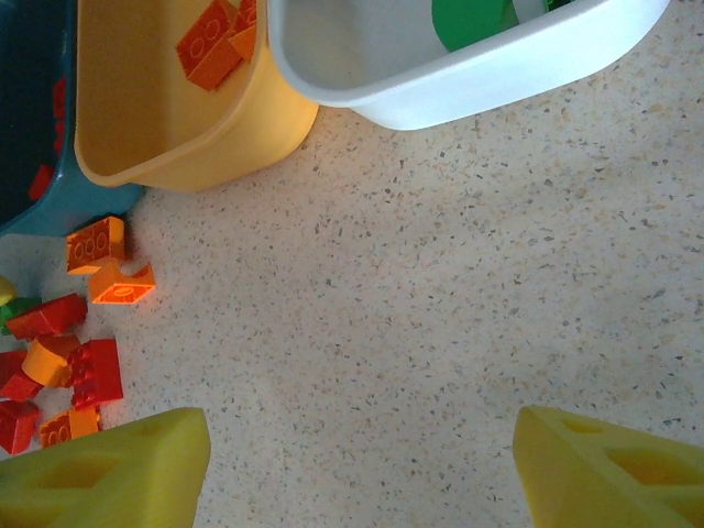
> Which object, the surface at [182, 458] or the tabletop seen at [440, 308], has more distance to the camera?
The tabletop seen at [440, 308]
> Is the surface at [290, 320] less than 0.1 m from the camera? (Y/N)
N
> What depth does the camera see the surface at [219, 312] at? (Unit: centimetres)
About 28.1 cm
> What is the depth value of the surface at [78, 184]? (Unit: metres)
About 0.283 m
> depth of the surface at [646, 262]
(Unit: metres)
About 0.164 m
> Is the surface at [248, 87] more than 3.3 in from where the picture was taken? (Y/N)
Y
